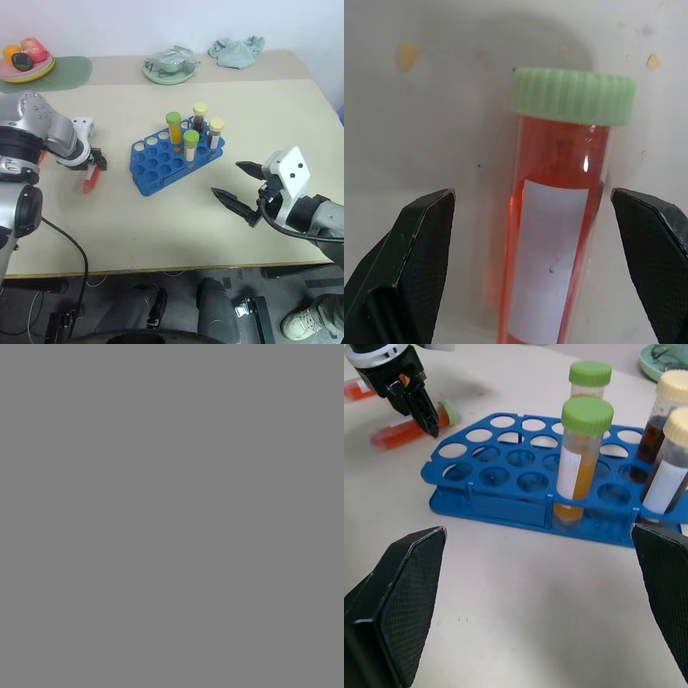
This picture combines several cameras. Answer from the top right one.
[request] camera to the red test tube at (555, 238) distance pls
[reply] Estimated at 0.094 metres.
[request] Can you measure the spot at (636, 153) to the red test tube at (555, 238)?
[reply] Approximately 0.044 metres.
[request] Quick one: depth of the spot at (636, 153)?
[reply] 0.107 metres, roughly.
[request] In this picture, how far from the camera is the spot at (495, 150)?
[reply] I'd say 0.107 metres.
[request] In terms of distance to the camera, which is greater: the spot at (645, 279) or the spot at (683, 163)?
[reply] The farther one is the spot at (683, 163).
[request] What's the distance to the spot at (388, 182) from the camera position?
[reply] 0.110 metres or so.
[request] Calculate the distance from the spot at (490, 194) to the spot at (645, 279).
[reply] Just about 0.059 metres.
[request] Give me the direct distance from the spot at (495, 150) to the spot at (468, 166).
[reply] Straight line: 0.012 metres.
